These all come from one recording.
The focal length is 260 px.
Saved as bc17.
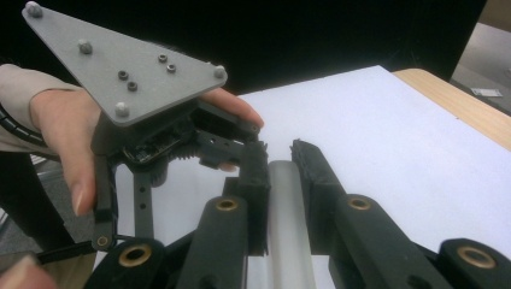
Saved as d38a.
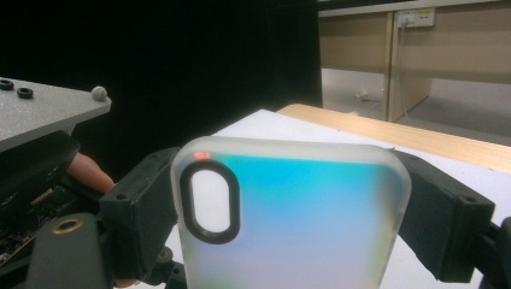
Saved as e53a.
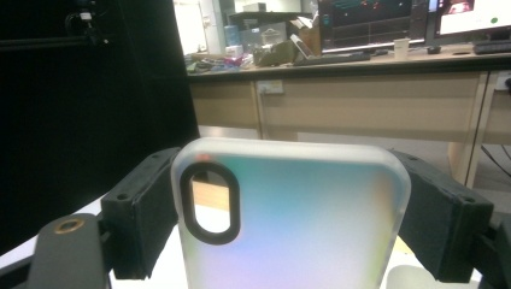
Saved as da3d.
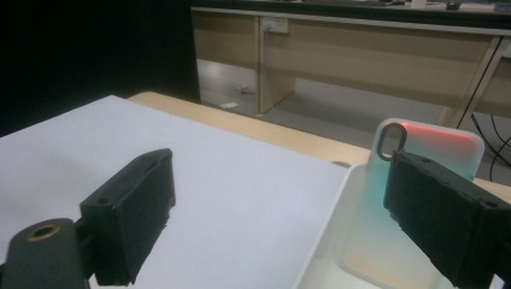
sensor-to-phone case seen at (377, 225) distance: 9.1 inches
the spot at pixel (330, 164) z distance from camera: 15.5 inches
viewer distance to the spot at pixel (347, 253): 9.7 inches
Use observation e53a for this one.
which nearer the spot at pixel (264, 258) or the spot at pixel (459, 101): the spot at pixel (264, 258)
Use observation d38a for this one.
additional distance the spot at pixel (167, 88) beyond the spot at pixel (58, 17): 11.9 inches
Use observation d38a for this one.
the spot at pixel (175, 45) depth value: 45.8 inches
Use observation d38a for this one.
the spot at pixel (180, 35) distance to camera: 46.0 inches
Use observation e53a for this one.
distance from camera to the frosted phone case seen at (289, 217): 3.2 inches
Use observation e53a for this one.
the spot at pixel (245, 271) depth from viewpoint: 3.6 inches
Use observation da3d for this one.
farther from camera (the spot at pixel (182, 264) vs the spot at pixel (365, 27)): the spot at pixel (365, 27)
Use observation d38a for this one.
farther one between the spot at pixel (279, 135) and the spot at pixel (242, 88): the spot at pixel (242, 88)
